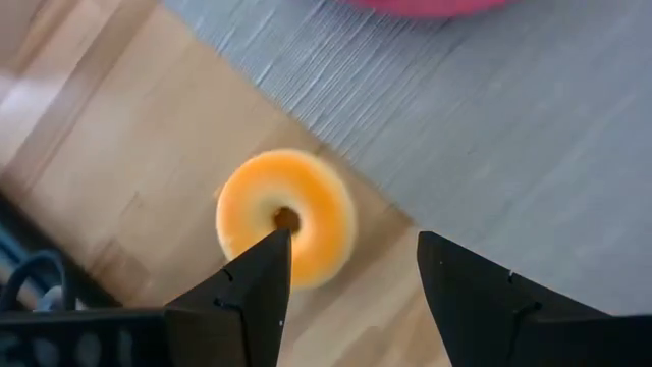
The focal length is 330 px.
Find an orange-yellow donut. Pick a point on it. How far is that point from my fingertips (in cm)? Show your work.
Where the fingertips would meet: pixel (359, 245), depth ≈ 11.0 cm
Orange-yellow donut: pixel (287, 216), depth ≈ 21.5 cm
Forward = object depth − fingertip depth = 21.5 − 11.0 = 10.5 cm
Right of the fingertips ≈ -3.7 cm
Down from the fingertips ≈ 0.0 cm
Total distance = √(forward² + right² + down²) = √(10.5² + (-3.7)² + 0.0²) = 11.1 cm
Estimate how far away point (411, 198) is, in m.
0.223
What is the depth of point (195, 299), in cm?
6.1
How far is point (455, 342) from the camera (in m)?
0.084
